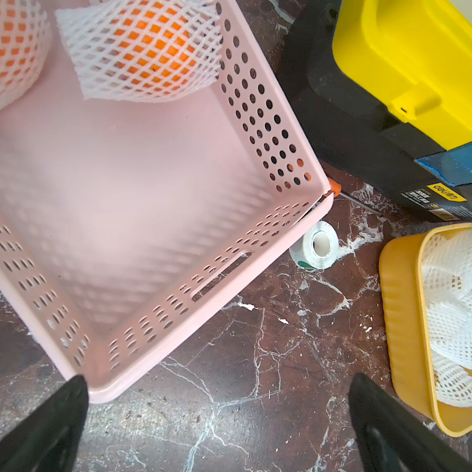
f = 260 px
(1) Does moving the pink basket seen at (104, 203) to the image centre require decreasing its x-coordinate?
Solution: no
(2) Suppose two grippers wait at opposite side edges of the image. Which one, left or right, has the shorter reach to the yellow tray seen at (456, 420)?
Solution: right
